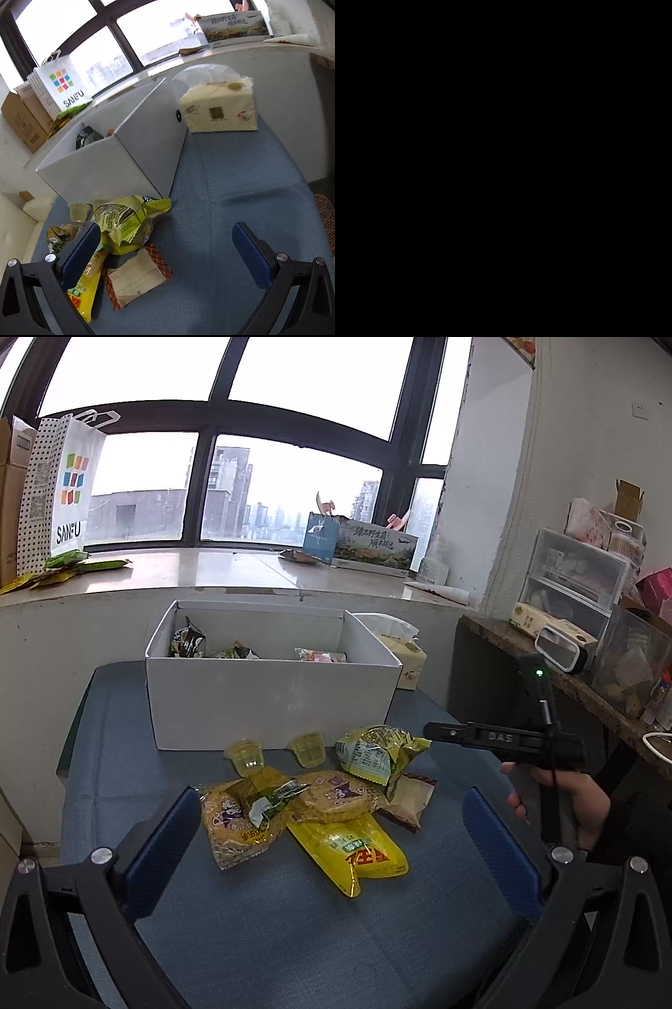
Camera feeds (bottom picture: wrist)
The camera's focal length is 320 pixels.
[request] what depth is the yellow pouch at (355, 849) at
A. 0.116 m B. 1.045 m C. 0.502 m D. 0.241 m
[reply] D. 0.241 m
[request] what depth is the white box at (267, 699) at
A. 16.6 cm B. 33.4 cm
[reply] B. 33.4 cm
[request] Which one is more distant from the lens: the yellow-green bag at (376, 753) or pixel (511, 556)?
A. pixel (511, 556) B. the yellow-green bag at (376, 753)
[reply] A. pixel (511, 556)
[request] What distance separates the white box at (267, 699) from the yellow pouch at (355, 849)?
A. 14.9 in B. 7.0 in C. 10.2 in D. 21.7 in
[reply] B. 7.0 in
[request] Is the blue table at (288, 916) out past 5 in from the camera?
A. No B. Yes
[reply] B. Yes
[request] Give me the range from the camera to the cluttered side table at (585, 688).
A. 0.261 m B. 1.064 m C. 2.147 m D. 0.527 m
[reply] D. 0.527 m
